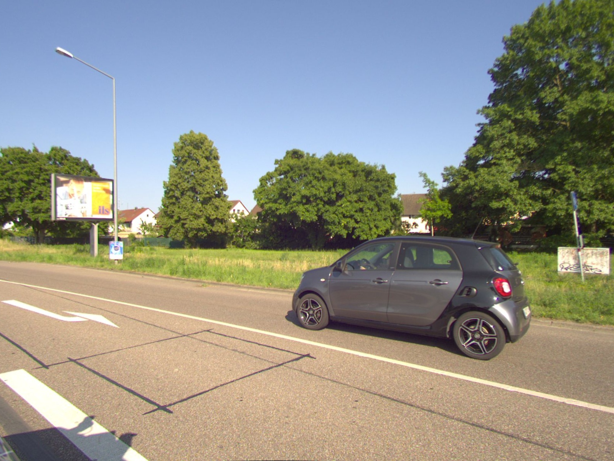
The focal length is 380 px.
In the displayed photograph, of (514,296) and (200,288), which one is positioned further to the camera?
(200,288)

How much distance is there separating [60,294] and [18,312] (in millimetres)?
2615

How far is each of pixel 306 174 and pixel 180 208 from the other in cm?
1776

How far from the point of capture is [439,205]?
34189 mm

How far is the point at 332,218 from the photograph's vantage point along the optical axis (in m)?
36.2

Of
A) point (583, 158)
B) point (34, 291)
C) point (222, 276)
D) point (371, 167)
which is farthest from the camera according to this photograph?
point (371, 167)

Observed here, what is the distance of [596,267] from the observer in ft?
14.2

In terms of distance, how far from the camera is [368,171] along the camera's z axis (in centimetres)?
3799

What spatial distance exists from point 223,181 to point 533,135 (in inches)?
1353

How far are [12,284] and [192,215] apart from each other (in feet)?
114

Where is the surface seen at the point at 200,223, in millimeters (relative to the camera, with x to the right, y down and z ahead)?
(-12935, -887, 45330)

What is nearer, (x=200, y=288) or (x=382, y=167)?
(x=200, y=288)

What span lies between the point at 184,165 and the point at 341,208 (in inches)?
884

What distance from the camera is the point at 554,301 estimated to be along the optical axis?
15.1 ft

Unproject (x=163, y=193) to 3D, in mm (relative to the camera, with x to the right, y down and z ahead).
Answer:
(-18008, -4518, 46616)

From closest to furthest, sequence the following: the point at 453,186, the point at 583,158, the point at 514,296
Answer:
the point at 514,296, the point at 583,158, the point at 453,186

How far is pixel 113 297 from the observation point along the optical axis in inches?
379

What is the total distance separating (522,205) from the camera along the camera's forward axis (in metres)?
30.9

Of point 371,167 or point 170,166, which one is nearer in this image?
point 371,167

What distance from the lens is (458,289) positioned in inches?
197

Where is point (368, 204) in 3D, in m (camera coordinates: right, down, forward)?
(5.93, -2.43, 37.60)

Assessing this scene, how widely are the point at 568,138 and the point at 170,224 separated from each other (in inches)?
1594

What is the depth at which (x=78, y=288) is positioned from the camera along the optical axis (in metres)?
11.5
